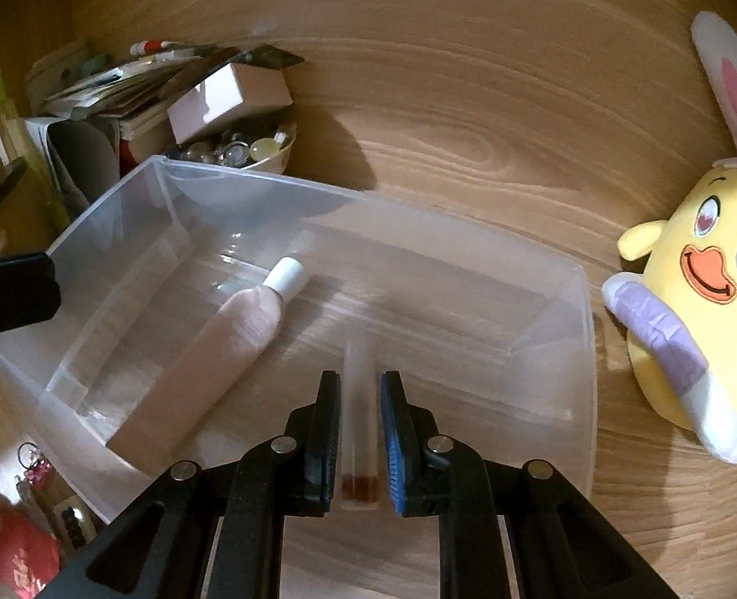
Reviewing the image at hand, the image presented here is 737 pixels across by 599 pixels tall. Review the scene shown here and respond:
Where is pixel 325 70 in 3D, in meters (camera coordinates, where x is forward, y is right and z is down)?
(0.207, -0.032, -0.179)

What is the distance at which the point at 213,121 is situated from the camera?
185mm

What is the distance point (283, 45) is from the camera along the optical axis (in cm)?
19.6

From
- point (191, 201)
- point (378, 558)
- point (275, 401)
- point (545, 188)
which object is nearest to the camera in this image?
point (378, 558)

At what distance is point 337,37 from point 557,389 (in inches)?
10.30

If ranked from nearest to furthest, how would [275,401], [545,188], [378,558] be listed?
[378,558] → [275,401] → [545,188]

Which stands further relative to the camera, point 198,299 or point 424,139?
point 424,139

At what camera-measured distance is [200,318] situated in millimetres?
183

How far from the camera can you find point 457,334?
0.620ft

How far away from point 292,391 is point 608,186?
0.875 ft

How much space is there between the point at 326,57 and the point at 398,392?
23.9cm

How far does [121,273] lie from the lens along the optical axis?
16.5 centimetres

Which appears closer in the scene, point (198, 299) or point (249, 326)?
point (249, 326)

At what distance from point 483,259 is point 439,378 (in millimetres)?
69

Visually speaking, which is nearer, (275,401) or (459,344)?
(275,401)

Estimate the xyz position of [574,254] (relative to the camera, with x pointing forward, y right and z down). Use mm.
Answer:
(248, 185, -41)

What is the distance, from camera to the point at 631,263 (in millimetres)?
211

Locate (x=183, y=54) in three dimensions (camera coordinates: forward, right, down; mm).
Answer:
(178, -149, -204)

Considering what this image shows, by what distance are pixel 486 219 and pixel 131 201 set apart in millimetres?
270

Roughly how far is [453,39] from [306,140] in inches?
6.05

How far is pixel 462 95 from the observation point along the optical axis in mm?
192

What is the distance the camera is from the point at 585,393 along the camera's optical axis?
91 millimetres

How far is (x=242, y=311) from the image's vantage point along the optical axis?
0.540ft
